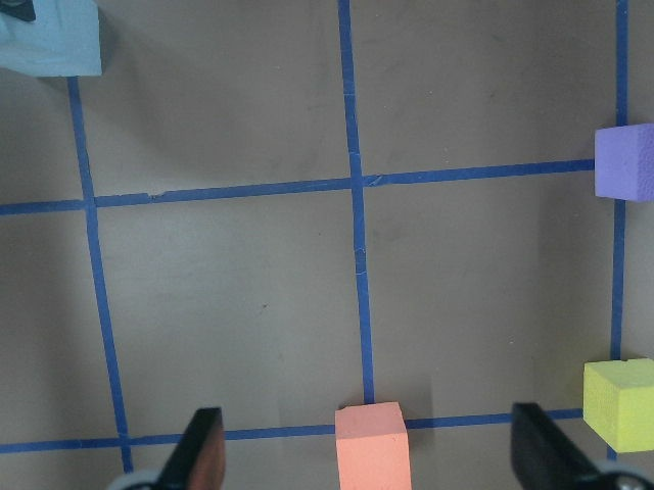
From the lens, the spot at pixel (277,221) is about forty-three centimetres away.
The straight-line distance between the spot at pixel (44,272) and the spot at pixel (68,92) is seventeen centimetres.
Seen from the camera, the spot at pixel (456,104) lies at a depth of forty-two centimetres.
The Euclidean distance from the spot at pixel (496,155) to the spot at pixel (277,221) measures twenty centimetres.
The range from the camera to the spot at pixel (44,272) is forty-four centimetres.
